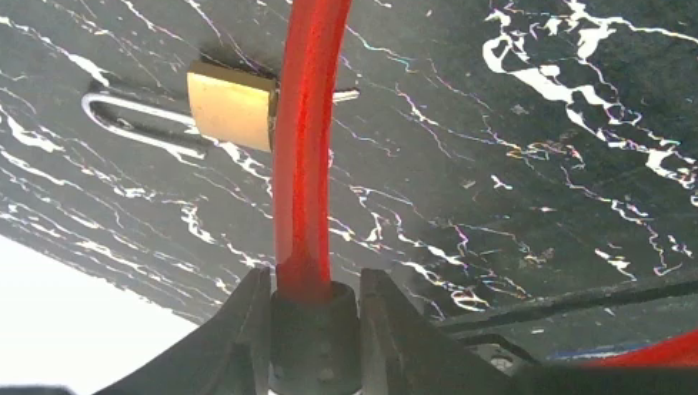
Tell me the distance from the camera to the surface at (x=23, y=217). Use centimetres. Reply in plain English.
58.7 cm, roughly.
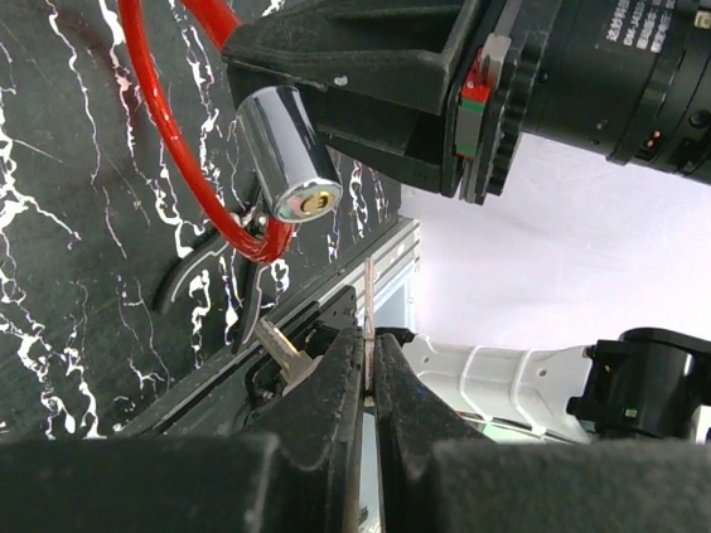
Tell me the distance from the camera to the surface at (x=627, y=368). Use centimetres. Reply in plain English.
37.2 cm, roughly.
